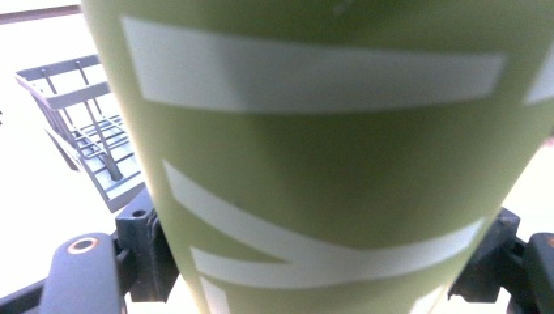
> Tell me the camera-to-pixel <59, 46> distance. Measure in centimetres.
104.2 centimetres
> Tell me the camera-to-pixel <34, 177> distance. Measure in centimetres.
28.3 centimetres
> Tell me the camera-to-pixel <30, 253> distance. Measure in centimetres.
20.7 centimetres
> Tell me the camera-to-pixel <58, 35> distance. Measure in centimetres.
116.7 centimetres
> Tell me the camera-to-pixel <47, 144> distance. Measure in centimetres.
33.6 centimetres
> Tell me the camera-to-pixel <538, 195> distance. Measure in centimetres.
22.9 centimetres
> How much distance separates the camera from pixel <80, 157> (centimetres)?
20.4 centimetres
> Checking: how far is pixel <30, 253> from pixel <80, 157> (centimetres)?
8.0 centimetres
